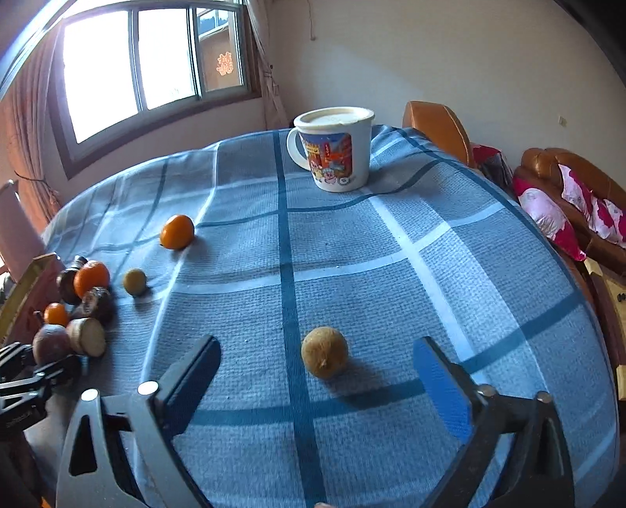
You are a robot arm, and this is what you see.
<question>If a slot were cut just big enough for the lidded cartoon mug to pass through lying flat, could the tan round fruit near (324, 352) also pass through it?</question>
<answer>yes</answer>
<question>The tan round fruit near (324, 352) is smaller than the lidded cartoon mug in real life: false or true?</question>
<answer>true</answer>
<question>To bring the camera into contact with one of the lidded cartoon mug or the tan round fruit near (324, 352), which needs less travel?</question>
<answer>the tan round fruit</answer>
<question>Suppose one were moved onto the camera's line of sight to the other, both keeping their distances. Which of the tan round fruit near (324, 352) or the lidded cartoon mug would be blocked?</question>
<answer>the lidded cartoon mug</answer>
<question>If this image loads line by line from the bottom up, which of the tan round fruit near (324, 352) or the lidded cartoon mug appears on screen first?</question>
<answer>the tan round fruit</answer>
